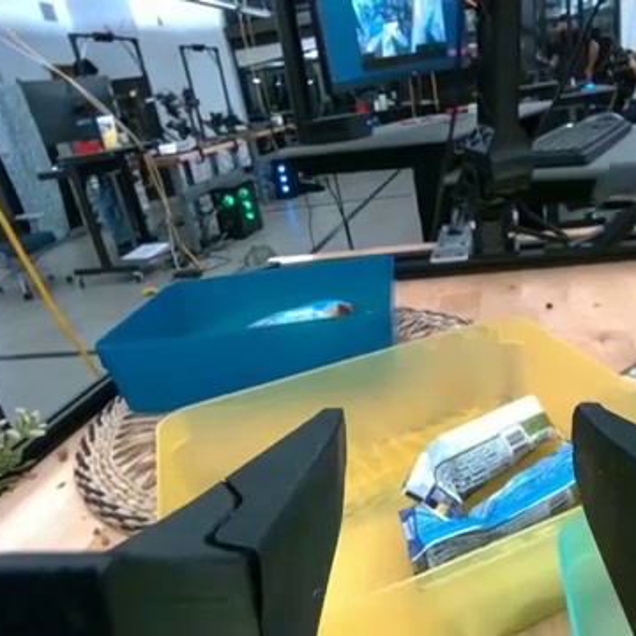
### Straight-line distance, gripper fingertips to the yellow tray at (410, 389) in centimeters? Just the number.
30.8

